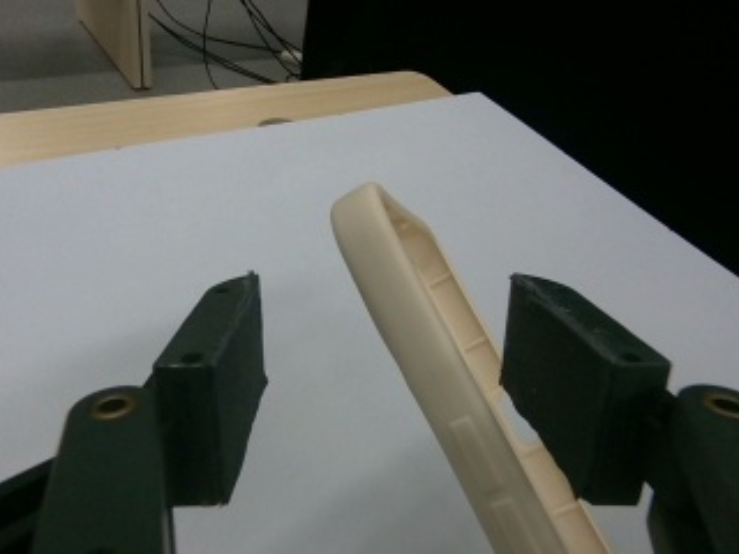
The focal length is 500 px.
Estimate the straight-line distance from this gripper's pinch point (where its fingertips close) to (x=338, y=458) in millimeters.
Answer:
148

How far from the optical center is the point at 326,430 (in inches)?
9.70

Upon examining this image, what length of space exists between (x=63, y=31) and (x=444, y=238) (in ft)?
6.86

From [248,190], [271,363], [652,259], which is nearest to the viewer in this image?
[271,363]

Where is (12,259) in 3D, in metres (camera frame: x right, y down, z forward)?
(-0.196, -0.010, 0.264)

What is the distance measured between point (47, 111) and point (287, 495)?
0.37 m

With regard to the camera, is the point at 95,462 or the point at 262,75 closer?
the point at 95,462

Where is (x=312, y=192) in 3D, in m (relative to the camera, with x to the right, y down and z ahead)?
(-0.043, -0.063, 0.374)

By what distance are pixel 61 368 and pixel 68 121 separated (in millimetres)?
253

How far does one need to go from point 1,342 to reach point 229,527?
0.14 meters

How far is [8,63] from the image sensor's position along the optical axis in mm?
1596

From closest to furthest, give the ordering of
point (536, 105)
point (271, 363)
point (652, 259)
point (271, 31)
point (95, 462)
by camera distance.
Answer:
point (95, 462) → point (271, 363) → point (652, 259) → point (536, 105) → point (271, 31)

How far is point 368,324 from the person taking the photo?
0.30 m

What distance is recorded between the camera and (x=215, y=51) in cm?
195.8

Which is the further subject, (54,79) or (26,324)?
(54,79)

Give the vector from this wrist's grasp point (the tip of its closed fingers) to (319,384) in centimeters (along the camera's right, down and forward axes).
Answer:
(-3.0, 4.9, 14.9)

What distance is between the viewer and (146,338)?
0.25 m

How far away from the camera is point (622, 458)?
7.6 centimetres

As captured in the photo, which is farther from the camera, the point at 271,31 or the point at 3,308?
the point at 271,31

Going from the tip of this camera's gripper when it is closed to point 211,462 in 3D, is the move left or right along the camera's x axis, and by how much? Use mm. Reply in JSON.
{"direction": "left", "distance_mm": 27}

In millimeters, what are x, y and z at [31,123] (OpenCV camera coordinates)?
(-266, -121, 379)

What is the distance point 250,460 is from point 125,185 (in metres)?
0.21

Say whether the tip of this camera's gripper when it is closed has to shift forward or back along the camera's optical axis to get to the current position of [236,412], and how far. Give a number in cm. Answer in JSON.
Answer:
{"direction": "back", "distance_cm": 3.3}

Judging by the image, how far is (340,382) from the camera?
267 millimetres

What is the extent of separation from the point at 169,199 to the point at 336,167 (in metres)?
0.13

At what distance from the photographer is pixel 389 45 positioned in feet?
4.62

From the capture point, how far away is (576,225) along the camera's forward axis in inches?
16.65
